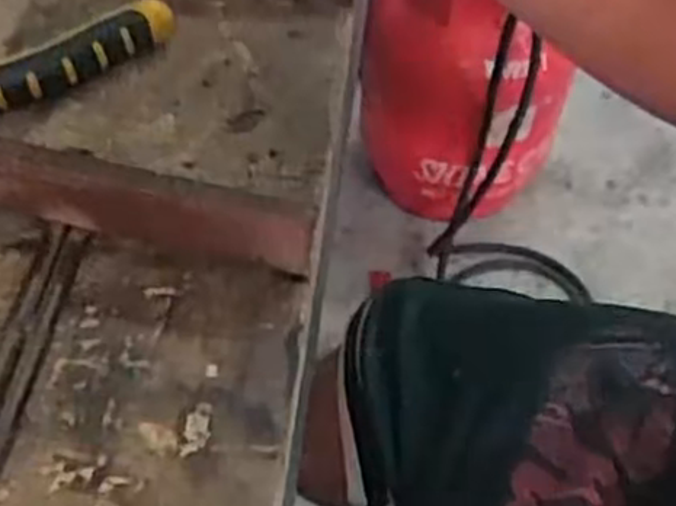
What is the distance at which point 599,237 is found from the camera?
1.272m

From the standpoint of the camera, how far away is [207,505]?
25.4 centimetres

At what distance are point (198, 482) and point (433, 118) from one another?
0.865 meters

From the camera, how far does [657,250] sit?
1.252 metres

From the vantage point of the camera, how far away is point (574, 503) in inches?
16.87

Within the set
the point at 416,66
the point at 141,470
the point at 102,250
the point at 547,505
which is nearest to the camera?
the point at 141,470

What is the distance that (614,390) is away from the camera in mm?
472

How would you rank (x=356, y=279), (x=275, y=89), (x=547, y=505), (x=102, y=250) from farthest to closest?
(x=356, y=279) > (x=547, y=505) > (x=275, y=89) > (x=102, y=250)

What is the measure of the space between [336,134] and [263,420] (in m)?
0.102

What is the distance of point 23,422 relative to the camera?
0.868 ft

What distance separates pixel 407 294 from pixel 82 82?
1.116ft

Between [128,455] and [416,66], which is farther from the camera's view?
[416,66]

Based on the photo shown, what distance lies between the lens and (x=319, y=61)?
1.110 ft

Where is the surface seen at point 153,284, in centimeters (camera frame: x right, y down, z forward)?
(-5.3, 0.9, 28.9)

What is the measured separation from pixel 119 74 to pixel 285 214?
80 mm

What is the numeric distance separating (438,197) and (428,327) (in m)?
0.617

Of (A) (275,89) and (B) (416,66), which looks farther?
(B) (416,66)

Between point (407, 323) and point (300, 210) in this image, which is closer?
point (300, 210)

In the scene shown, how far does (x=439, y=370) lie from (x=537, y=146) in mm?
652

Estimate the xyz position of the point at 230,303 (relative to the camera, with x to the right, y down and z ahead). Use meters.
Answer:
(-0.031, 0.014, 0.285)

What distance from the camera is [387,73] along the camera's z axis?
1019 mm

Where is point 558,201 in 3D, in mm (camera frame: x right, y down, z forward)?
(288, -67, 1306)

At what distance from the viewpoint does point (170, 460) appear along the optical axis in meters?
0.261
